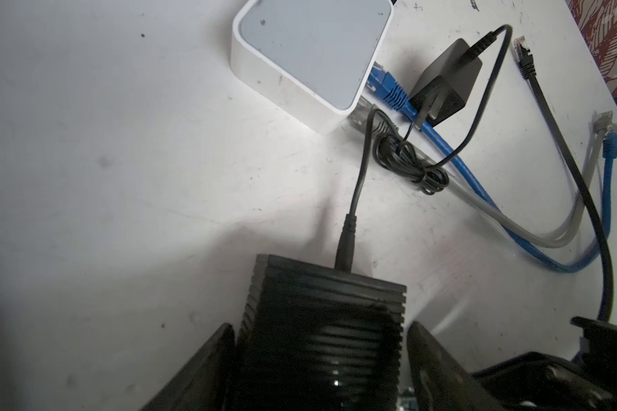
Q1. How far must the fingertips go to be at the white box at [306, 46]? A rough figure will do. Write numbers in words.
A1. thirteen centimetres

